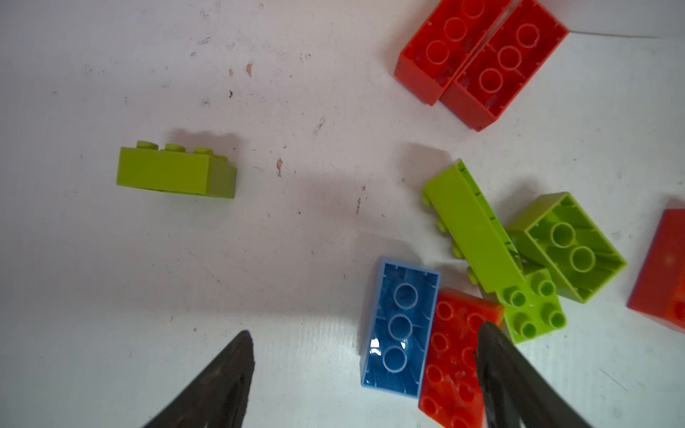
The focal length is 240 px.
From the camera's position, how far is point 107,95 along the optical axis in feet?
0.523

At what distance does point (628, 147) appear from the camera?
0.503ft

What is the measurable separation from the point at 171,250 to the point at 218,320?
0.170 feet

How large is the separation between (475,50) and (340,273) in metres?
0.146

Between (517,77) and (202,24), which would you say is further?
(202,24)

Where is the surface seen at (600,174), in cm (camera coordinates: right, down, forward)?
(16.4, -2.1, 15.3)

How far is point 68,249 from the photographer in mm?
157

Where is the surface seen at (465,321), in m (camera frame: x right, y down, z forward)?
(0.063, 0.054, 0.125)

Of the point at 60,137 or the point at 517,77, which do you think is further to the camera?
the point at 60,137

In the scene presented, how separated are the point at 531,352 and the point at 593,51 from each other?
185mm

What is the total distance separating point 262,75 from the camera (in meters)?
0.158

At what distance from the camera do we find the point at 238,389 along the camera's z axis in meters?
0.081

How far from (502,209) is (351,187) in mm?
97

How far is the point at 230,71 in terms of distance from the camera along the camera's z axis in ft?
0.520

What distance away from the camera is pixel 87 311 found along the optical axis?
0.155 metres

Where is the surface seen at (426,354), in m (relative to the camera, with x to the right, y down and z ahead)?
(0.045, 0.074, 0.131)

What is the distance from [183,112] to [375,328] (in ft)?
0.578

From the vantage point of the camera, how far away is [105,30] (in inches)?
6.34

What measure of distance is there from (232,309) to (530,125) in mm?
222

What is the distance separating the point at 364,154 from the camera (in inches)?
6.12
